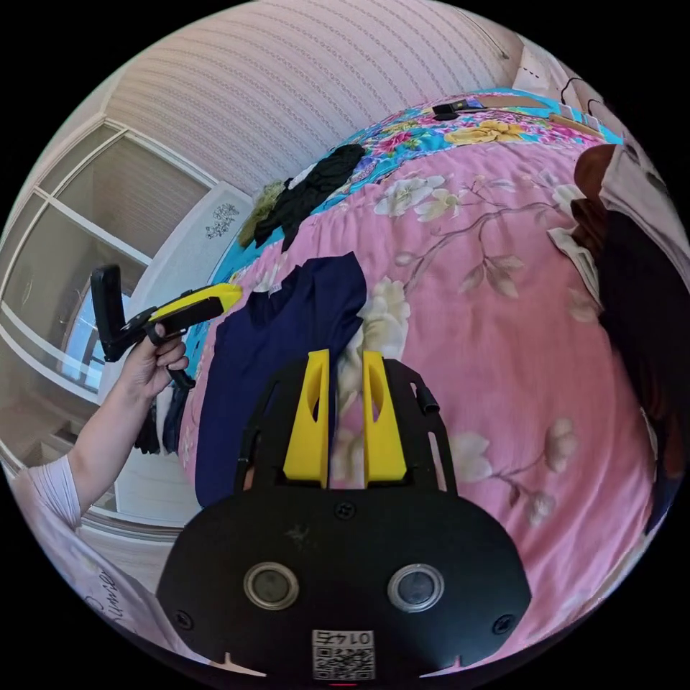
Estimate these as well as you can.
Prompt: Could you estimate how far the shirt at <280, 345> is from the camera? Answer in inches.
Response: 14.1 in

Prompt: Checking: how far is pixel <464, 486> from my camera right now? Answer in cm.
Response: 11.6 cm

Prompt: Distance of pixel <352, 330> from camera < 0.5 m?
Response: yes

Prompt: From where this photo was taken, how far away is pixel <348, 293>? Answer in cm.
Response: 26.3 cm

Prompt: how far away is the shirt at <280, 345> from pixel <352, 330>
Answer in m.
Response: 0.164 m

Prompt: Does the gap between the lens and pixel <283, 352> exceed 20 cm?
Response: yes

